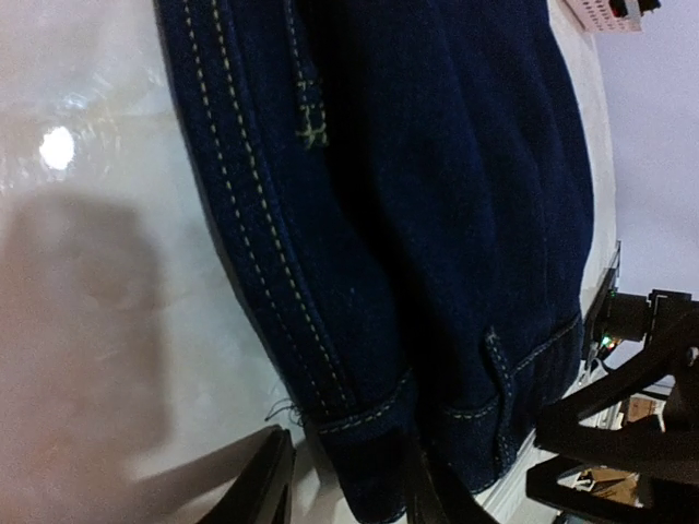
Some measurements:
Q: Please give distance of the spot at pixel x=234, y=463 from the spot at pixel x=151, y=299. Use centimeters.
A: 5 centimeters.
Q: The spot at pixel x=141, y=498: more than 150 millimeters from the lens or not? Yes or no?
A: No.
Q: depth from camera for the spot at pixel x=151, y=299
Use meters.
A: 0.07 meters.
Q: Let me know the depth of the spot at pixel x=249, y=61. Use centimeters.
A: 7 centimeters.
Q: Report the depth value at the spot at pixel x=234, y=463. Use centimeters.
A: 9 centimeters.
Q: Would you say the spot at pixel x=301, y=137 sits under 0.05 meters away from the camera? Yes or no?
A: No.
